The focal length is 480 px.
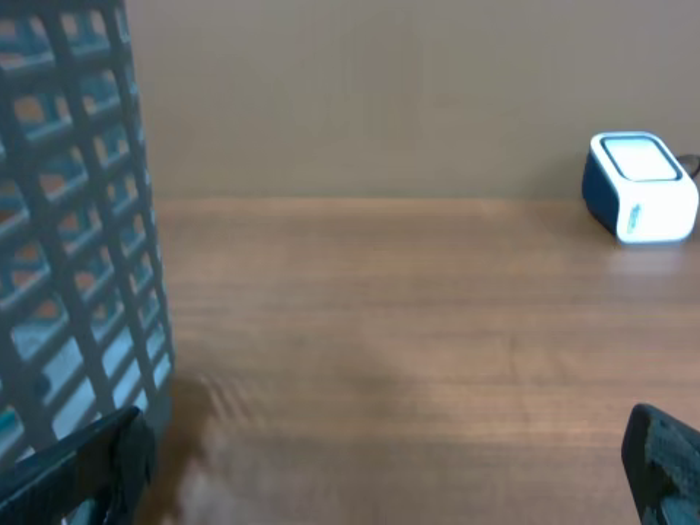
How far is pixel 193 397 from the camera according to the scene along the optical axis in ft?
1.14

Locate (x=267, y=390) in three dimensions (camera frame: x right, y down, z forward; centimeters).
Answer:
(-5.9, 9.2, 34.7)

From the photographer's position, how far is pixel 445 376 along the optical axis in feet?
1.13

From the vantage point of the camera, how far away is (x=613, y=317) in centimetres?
39.2

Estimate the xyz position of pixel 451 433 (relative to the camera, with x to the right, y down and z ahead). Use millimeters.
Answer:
(66, 111, 302)

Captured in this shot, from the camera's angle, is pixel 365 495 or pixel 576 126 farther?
pixel 576 126

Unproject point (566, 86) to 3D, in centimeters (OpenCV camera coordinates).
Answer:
(26.1, -21.2, 54.9)

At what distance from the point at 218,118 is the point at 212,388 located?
38.6 centimetres

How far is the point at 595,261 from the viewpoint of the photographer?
18.48 inches

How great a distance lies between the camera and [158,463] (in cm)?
30.0

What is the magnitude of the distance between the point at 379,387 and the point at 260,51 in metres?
0.43

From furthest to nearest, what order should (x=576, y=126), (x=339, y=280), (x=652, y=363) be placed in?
(x=576, y=126) > (x=339, y=280) > (x=652, y=363)

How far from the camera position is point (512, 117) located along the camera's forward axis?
0.57 metres

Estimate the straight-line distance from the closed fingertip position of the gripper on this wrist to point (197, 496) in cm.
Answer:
23.0

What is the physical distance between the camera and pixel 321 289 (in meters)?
0.45

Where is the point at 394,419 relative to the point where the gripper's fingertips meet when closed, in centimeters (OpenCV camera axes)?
(2.3, 7.1, 22.1)

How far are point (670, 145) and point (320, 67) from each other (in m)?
0.45

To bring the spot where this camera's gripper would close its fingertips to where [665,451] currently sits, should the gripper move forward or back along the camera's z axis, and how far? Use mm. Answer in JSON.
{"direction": "back", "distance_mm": 18}

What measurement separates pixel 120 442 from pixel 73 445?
0.033ft

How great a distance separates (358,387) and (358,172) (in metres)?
0.36

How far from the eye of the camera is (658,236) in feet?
1.60

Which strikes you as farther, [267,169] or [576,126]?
[267,169]

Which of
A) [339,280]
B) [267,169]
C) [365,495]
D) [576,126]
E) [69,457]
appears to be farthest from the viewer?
[267,169]

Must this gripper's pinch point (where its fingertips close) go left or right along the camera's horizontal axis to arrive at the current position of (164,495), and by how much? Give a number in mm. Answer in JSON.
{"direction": "left", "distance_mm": 114}

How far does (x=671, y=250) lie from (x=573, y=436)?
0.30 meters

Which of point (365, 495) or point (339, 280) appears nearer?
point (365, 495)

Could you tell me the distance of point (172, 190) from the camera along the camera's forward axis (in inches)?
26.59
